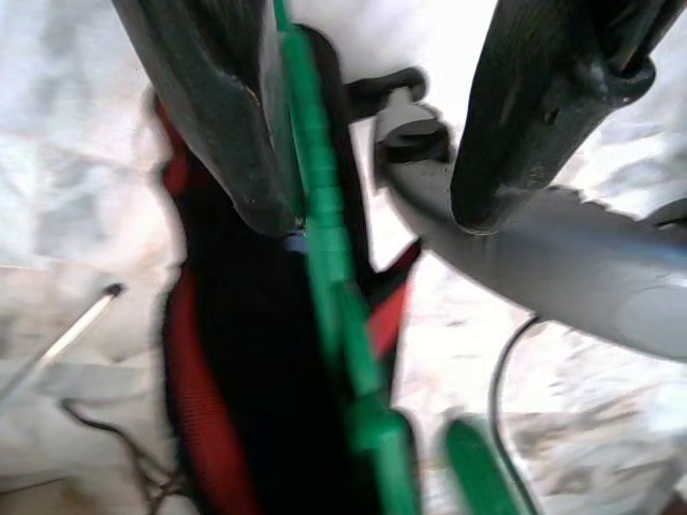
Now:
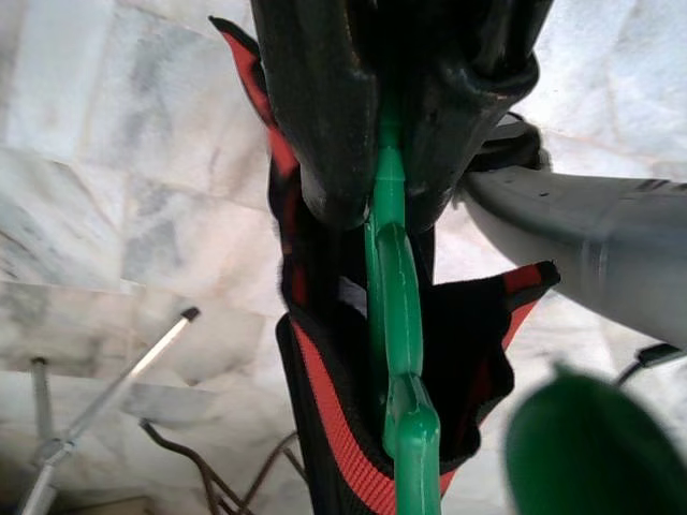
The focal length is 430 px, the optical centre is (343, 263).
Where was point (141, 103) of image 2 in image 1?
[55, 67]
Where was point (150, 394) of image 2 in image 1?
[70, 373]
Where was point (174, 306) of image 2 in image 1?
[95, 282]
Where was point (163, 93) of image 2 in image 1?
[81, 59]
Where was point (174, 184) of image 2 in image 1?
[94, 155]
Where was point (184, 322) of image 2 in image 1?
[107, 299]
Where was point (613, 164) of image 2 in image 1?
hidden
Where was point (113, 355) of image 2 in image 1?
[27, 335]
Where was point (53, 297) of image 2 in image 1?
out of view
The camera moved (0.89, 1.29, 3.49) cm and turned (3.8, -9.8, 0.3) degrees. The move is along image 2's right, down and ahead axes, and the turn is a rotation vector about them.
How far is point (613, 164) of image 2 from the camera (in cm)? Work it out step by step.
Same point in image 1: hidden, so can't triangulate
Estimated depth ~ 79.8 cm
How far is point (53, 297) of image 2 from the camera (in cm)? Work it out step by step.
Same point in image 1: out of view, so can't triangulate
Estimated depth ~ 95.0 cm
